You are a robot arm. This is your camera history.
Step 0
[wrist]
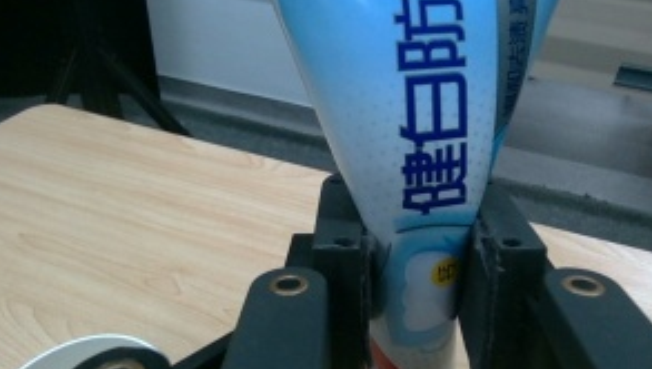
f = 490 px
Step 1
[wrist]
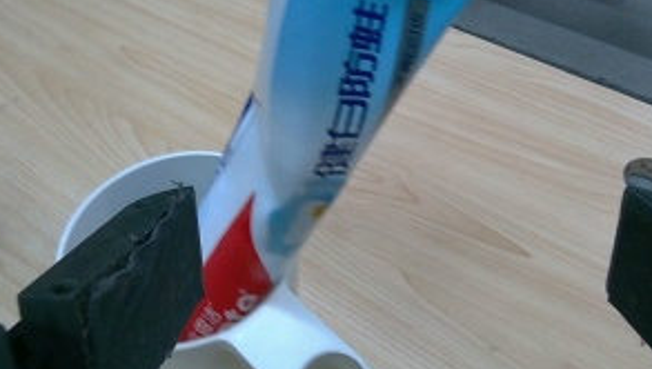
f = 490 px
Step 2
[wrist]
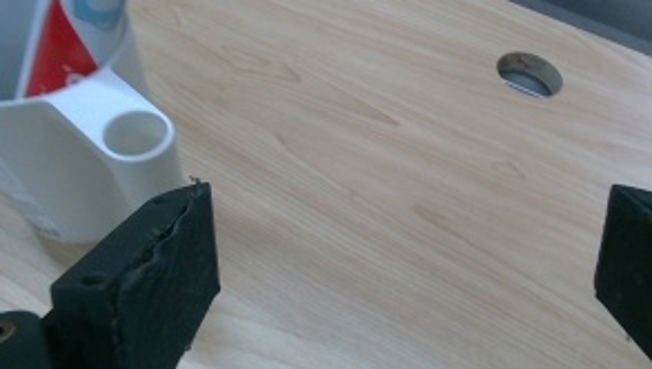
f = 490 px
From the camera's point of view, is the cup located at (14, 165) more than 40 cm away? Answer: nope
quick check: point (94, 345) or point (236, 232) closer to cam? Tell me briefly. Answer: The closer one is point (94, 345).
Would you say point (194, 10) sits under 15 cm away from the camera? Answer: nope
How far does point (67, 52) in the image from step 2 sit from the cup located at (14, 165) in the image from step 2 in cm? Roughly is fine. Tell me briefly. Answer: About 5 cm.
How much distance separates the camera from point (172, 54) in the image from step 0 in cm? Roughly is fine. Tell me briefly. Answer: I'd estimate 171 cm.
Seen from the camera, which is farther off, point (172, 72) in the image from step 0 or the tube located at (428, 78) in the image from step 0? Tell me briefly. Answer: Point (172, 72) in the image from step 0 is the farther one.
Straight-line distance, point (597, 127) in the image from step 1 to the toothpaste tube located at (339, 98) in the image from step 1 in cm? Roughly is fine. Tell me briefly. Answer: Approximately 30 cm.
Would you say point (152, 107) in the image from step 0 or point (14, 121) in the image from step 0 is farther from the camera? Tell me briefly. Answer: Looks like point (152, 107) in the image from step 0.
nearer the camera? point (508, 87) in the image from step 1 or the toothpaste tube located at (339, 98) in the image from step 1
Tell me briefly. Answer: That's the toothpaste tube located at (339, 98) in the image from step 1.
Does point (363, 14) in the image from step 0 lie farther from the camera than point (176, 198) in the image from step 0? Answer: nope
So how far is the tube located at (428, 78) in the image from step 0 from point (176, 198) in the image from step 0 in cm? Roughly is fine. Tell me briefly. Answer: It comes to 42 cm.
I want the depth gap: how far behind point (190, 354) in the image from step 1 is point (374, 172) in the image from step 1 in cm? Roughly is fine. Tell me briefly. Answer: Looks like 16 cm.
